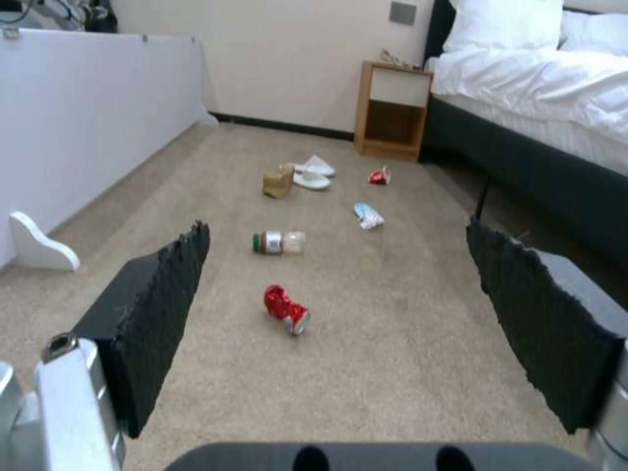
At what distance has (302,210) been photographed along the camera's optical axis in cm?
131.1

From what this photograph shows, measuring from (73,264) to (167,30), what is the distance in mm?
1744

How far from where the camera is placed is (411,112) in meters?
2.20

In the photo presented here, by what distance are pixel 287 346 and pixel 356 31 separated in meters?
1.92

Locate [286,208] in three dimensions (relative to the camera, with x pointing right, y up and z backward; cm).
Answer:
(-11.6, 8.6, -130.1)

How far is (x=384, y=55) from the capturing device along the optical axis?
213.8 centimetres

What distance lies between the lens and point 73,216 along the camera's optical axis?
40.80 inches

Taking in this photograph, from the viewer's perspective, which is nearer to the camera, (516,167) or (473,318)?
(473,318)

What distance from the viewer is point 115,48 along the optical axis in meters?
1.15

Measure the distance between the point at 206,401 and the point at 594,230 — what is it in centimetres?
110.3

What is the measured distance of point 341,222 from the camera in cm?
127.1

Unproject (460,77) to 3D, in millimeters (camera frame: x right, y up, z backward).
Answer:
(744, 610, -1618)

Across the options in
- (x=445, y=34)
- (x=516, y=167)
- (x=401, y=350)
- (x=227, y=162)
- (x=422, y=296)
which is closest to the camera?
(x=401, y=350)

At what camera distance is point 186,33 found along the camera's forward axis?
2137 mm

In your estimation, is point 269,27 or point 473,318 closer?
point 473,318

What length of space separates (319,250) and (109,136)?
0.83 metres

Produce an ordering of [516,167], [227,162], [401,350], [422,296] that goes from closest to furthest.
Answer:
[401,350] < [422,296] < [516,167] < [227,162]

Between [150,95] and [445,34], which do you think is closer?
[150,95]

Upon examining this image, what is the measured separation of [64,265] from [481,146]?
5.342 feet

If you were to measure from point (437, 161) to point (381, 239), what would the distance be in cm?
125.9

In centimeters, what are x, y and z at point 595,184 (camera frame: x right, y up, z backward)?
(81.5, 11.4, -91.7)

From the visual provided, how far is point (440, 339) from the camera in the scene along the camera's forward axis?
0.80m

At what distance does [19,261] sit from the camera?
81.3cm
